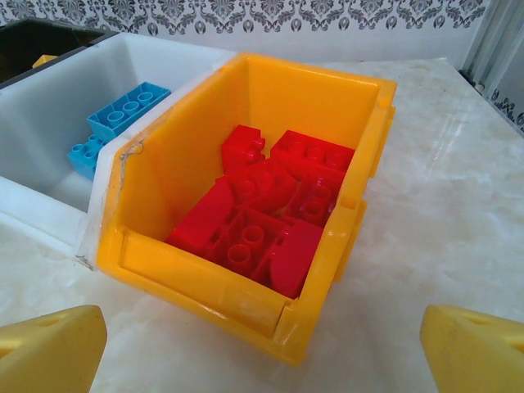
What is the vertical displacement of the white bin seen at (49, 131) from the gripper axis in the gripper frame? Tell me briefly.
Should be 1.4 cm up.

Could you tell me how far to the left or right the white bin seen at (49, 131) is from the fingers? Tell me briefly.
Best guess: 16.1 cm to the left.

Estimate the straight-line distance from the gripper tips to the red legos seen at (262, 213). Tell me briefly.
Approximately 12.6 cm.

In which lateral direction, left or right, does the orange bin seen at (205, 282) sit relative to the gripper? Tell me briefly.
The answer is left.

fingertips to the orange bin seen at (205, 282), forward component along the gripper's pointing direction only? Tell me briefly.
Around 5.4 cm forward.

10 cm forward along the gripper axis — would that still leave it short of the white bin seen at (49, 131)? Yes or no?
yes

